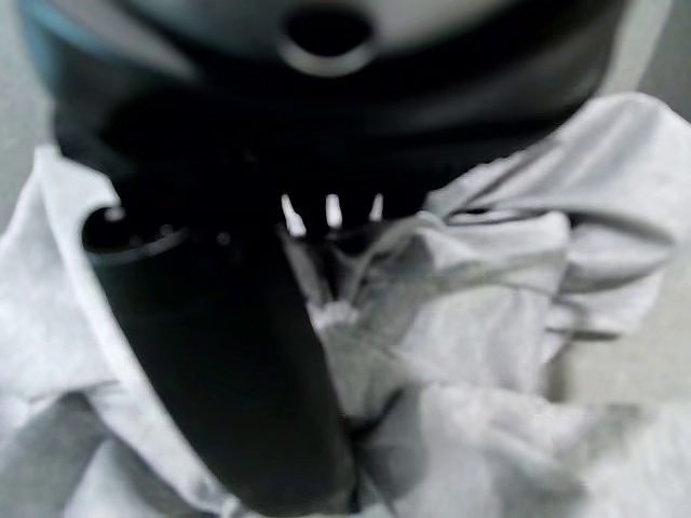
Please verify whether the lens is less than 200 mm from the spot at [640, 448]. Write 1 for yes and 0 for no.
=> 1
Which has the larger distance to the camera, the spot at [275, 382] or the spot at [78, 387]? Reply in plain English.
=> Probably the spot at [78, 387].
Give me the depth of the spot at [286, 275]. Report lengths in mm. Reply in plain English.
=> Roughly 62 mm.
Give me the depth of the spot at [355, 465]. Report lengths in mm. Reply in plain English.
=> 92 mm.
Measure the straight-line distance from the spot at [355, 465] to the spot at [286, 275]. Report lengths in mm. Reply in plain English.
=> Roughly 63 mm in a straight line.
